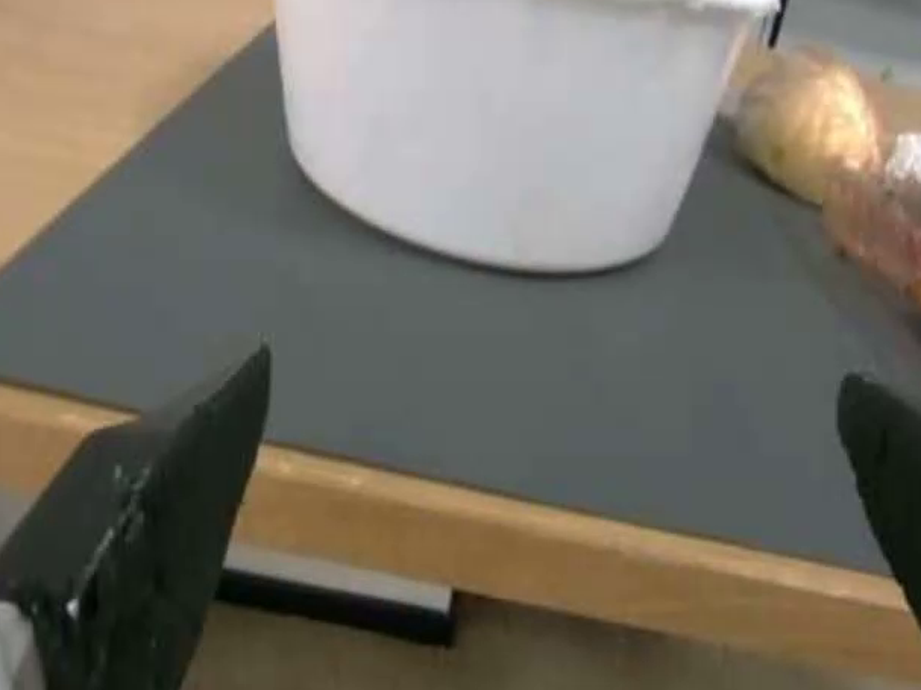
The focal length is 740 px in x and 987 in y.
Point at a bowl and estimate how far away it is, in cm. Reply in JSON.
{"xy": [510, 75], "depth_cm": 25.9}
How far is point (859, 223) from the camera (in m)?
0.37
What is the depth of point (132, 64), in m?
0.40
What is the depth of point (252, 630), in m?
1.16
